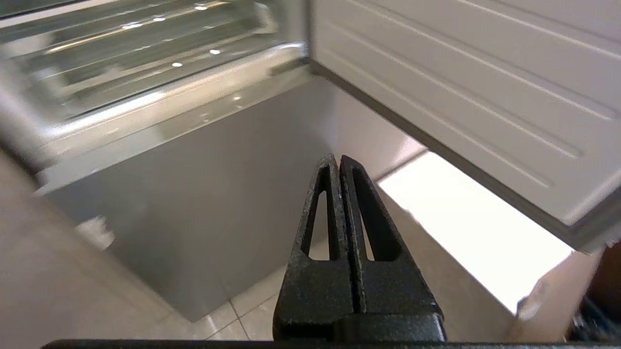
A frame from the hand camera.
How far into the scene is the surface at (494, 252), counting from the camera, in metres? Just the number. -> 1.247
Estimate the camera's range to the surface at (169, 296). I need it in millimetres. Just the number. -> 910
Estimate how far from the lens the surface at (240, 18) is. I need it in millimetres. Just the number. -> 632
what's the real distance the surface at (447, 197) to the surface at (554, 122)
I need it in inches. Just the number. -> 43.4
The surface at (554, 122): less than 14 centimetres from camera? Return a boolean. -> False
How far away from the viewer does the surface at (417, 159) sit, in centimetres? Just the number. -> 149.8
